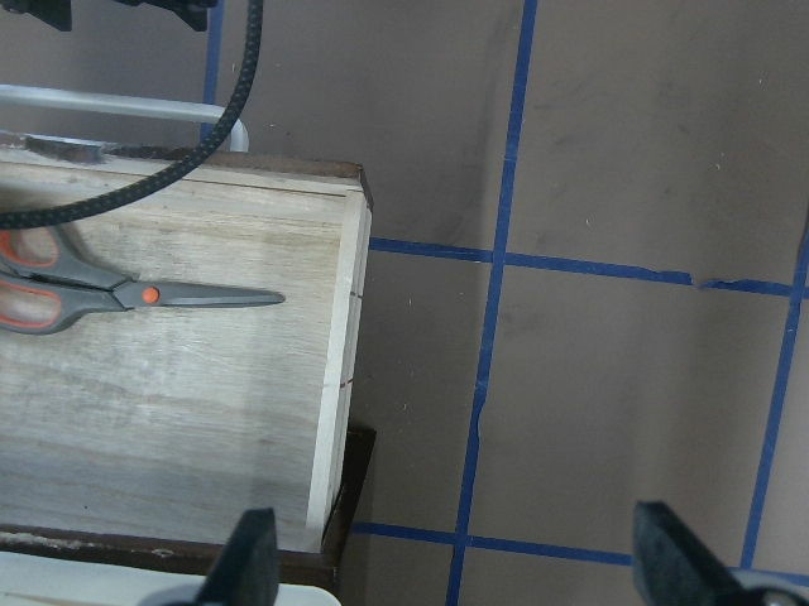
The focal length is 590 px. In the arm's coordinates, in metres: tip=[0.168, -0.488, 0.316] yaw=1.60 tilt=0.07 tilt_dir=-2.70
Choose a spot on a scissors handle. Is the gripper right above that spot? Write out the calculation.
Scissors handle: pixel (34, 308)
Going straight down, the gripper lands at: (437, 361)
Gap right in the picture: about -0.256 m
Gap up in the picture: about 0.053 m
Picture right, in the arm's axes = (cos(yaw), sin(yaw)) = (cos(1.60), sin(1.60)) = (-0.029, 1.000)
Picture up, in the arm's axes = (-sin(yaw), cos(yaw)) = (-1.000, -0.029)
Move = gap right * picture right + gap up * picture up = -0.256 * (-0.029, 1.000) + 0.053 * (-1.000, -0.029) = (-0.046, -0.258) m
Goal = tip + move = (0.168, -0.488) + (-0.046, -0.258) = (0.122, -0.746) m
Distance to move = sqrt((-0.046)^2 + (-0.258)^2) = 0.262 m
Lined up (within 0.02 m)? 0.262 >= 0.02, so no
